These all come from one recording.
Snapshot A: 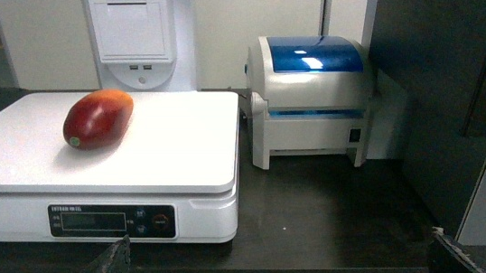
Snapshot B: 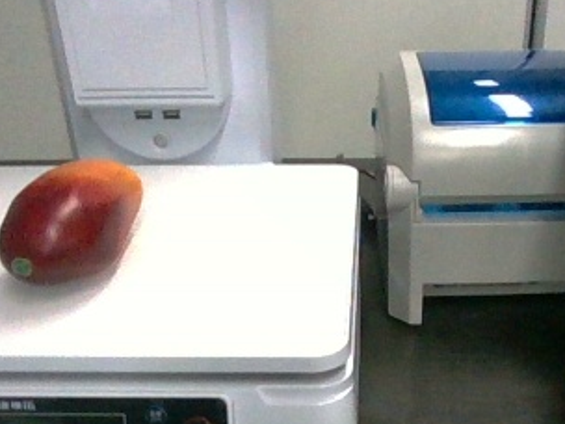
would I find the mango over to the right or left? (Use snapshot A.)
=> left
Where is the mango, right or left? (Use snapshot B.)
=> left
